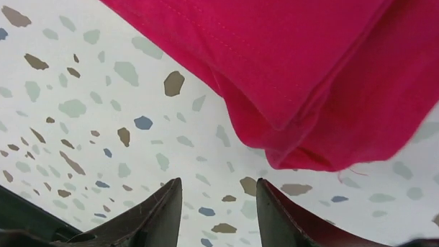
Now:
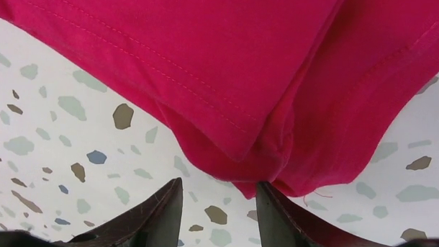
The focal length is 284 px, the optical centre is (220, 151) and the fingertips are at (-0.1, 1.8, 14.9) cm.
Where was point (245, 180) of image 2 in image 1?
[281, 152]
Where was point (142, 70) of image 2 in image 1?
[202, 37]
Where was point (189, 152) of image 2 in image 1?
[237, 118]
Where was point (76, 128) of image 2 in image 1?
[128, 93]
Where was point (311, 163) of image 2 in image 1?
[353, 138]
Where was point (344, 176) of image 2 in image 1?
[383, 153]
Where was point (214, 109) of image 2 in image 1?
[265, 78]
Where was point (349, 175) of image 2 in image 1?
[388, 153]
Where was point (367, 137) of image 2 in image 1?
[412, 114]
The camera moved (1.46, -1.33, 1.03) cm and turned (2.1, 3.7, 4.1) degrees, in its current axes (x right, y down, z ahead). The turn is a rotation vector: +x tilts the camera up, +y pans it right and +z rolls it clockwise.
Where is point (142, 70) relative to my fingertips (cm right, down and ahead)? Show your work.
In image 1: (202, 37)
Lens distortion: small
Corrected for the turn = (202, 37) rotated by (-2.1, -3.7, -4.1) degrees = (176, 50)
Parallax in x = 176 − 142 = 34 px
Pixels from centre = 176 − 220 = -44 px
Depth = (focal length × move right − pixels from centre × move ahead) / parallax = (284 × 1.46 − (-44) × 1.03) / 34 = (414.64 − (-45.32)) / 34 = 459.96 / 34 = 13.5 cm
Right of the camera = (x − centre x) × depth / focal length = (142 − 220) × 13.5 / 284 = -3.7 cm
Down from the camera = (y − centre y) × depth / focal length = (70 − 151) × 13.5 / 284 = -3.9 cm
Offset = (right, down, depth) − fingertips = (-3.7, -3.9, 13.5) − (-0.1, 1.8, 14.9) = (-3.6, -5.7, -1.4) cm
Between the fingers? no
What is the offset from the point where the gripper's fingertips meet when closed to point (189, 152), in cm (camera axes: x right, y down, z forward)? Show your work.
In image 1: (237, 118)
Lens distortion: small
Corrected for the turn = (237, 118) rotated by (-2.1, -3.7, -4.1) degrees = (217, 128)
Parallax in x = 217 − 189 = 28 px
Pixels from centre = 217 − 220 = -3 px
Depth = (focal length × move right − pixels from centre × move ahead) / parallax = (284 × 1.46 − (-3) × 1.03) / 28 = (414.64 − (-3.09)) / 28 = 417.73 / 28 = 14.9 cm
Right of the camera = (x − centre x) × depth / focal length = (189 − 220) × 14.9 / 284 = -1.6 cm
Down from the camera = (y − centre y) × depth / focal length = (152 − 151) × 14.9 / 284 = 0.1 cm
Offset = (right, down, depth) − fingertips = (-1.6, 0.1, 14.9) − (-0.1, 1.8, 14.9) = (-1.5, -1.7, 0.0) cm
Between the fingers? maybe
